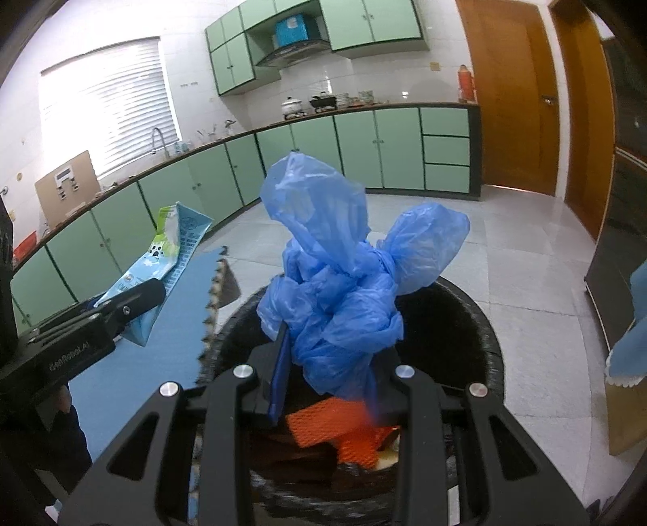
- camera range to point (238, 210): 89.7in
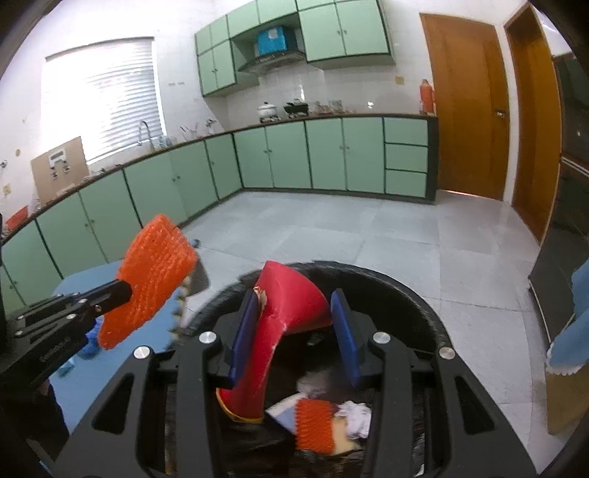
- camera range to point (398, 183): 68.5in
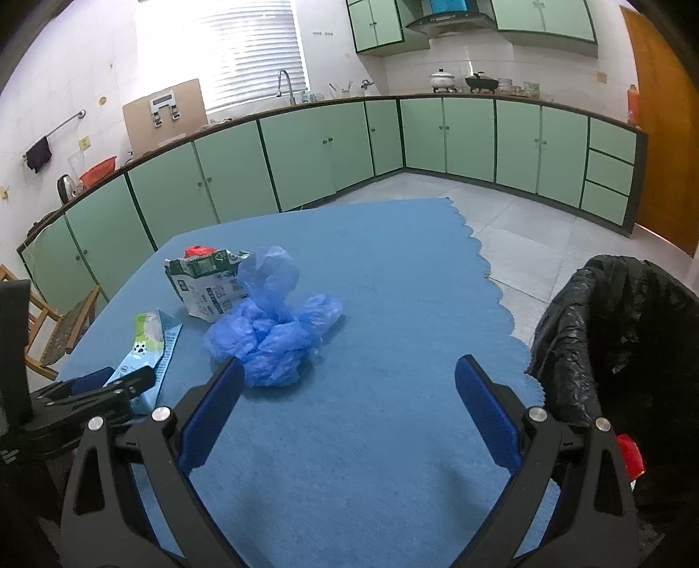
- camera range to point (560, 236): 46.0in
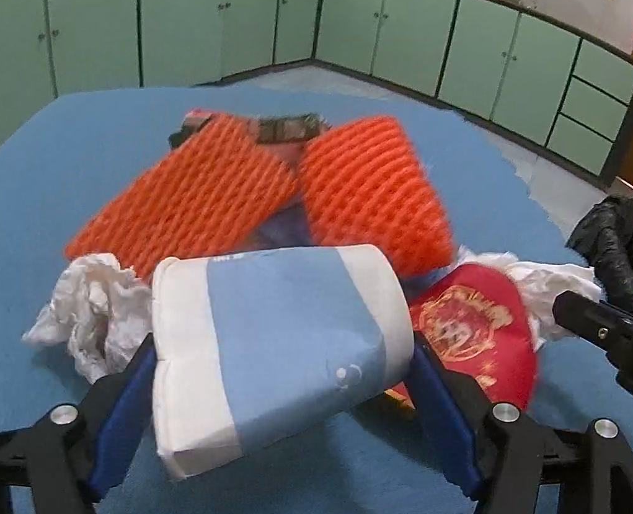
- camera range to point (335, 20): 83.6in
